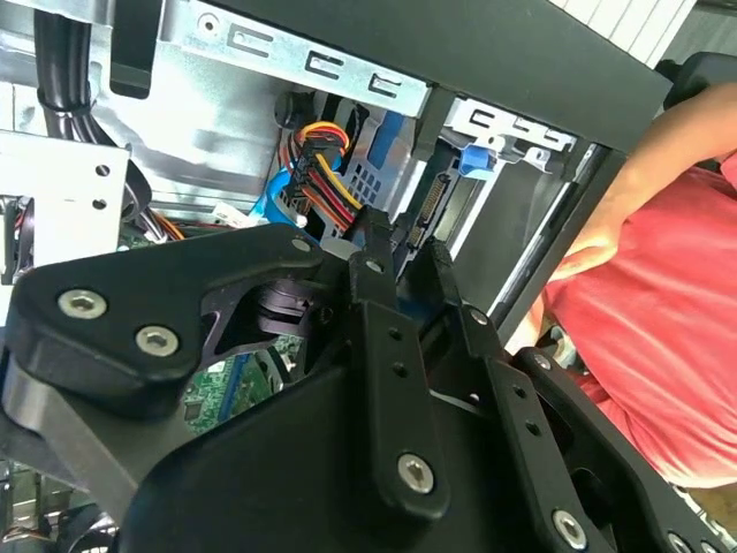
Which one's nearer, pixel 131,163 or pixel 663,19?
pixel 131,163
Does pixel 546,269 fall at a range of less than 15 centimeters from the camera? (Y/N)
N
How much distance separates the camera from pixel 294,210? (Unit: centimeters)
27.0
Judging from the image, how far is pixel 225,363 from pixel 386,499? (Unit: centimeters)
36.9
